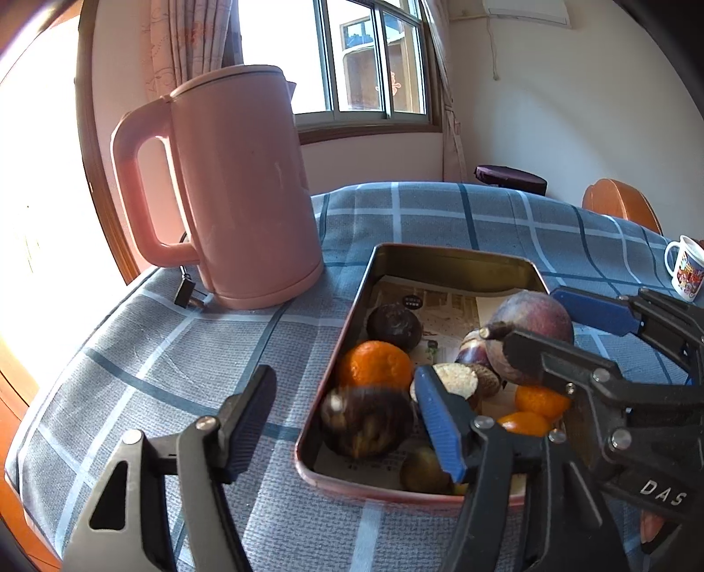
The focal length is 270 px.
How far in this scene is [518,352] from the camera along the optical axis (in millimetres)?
96

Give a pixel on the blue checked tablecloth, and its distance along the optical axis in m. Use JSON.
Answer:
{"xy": [176, 352], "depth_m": 0.212}

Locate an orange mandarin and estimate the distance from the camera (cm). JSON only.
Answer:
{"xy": [374, 365], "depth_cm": 13.8}

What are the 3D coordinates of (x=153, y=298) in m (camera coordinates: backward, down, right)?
(-0.255, -0.003, -0.221)

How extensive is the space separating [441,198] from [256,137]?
0.886 feet

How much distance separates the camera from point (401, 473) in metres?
0.110

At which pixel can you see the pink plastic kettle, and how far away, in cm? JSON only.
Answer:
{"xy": [238, 185], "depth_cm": 20.3}

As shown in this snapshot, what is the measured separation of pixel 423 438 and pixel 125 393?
23.8 cm

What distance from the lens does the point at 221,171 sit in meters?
0.192

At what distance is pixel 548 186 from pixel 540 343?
2.621 meters

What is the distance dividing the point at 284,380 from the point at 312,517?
10.0 centimetres

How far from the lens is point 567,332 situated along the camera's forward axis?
0.082m

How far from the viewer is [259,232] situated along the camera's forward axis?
23.1cm

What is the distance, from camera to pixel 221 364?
7.94 inches

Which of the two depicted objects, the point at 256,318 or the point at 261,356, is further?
the point at 256,318

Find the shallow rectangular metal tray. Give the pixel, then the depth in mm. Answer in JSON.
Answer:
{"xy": [352, 325], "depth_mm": 169}

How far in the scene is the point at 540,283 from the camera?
179 millimetres

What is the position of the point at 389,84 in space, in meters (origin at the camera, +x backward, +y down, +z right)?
(-1.339, -1.439, 0.298)

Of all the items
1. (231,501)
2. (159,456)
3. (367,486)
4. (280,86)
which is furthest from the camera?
(280,86)

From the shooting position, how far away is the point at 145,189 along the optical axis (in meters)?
0.650

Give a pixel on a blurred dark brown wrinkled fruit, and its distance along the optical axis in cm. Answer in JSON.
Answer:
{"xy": [365, 422], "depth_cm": 10.6}

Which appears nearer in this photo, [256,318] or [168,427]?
[168,427]
